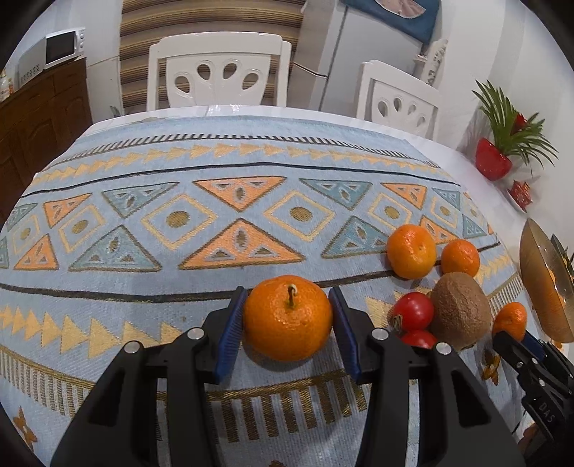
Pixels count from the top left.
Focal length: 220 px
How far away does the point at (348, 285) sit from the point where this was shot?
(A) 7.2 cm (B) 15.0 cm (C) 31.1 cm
(B)
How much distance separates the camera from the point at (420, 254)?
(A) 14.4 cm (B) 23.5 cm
(A)
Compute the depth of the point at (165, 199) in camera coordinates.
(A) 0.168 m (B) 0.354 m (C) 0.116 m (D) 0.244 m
(A)
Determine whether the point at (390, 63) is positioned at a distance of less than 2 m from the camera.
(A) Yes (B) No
(A)
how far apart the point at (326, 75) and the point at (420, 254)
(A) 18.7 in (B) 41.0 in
(B)
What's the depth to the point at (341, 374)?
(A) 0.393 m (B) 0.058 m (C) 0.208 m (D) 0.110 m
(D)
